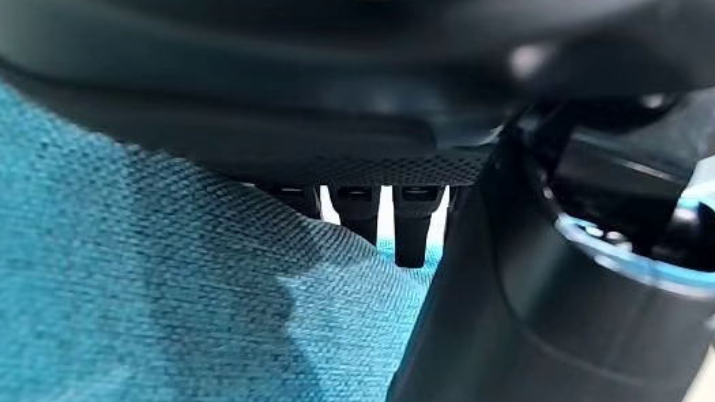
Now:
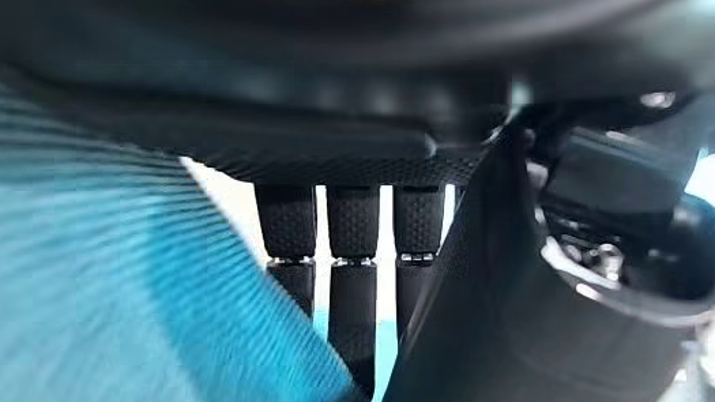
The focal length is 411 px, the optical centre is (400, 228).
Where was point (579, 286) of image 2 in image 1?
moved
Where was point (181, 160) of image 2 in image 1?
on the gripper
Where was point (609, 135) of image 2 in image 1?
moved
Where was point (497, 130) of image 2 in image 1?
on the gripper
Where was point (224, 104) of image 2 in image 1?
on the gripper
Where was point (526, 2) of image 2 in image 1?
moved
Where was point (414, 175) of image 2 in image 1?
on the gripper
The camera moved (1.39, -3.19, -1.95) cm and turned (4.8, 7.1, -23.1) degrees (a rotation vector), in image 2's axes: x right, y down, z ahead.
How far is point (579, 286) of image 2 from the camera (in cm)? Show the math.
In image 1: it moved, so can't triangulate
Depth by eye ≈ 5.5 cm
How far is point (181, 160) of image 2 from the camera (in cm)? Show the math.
In image 1: it moves with the camera, so can't triangulate
Depth by eye ≈ 7.4 cm
